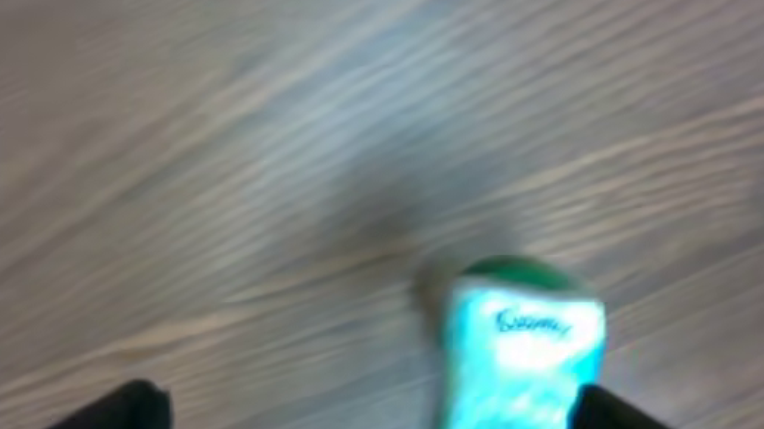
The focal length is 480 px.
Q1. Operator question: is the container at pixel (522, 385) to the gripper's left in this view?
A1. nope

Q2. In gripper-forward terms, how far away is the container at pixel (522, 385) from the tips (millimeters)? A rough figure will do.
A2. 56 mm

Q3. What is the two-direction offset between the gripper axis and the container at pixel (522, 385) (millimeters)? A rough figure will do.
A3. right: 57 mm, down: 46 mm

